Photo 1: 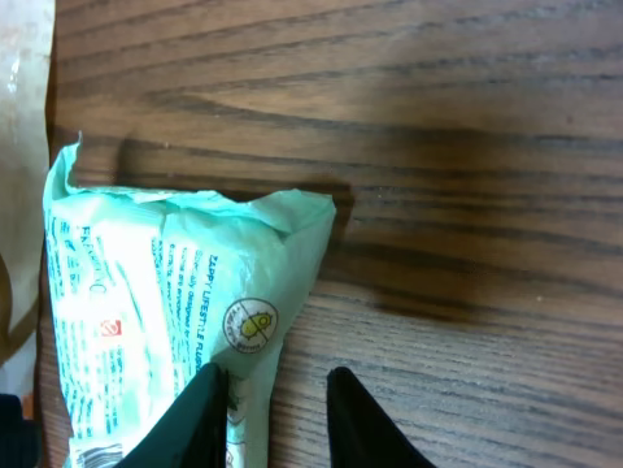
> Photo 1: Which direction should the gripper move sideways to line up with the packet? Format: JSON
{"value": "left"}
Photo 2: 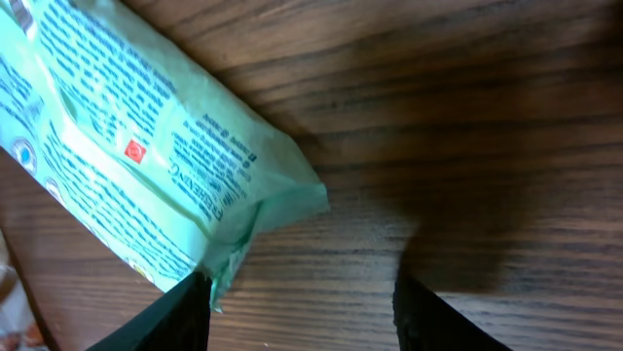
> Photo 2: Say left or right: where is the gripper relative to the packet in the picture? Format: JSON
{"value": "right"}
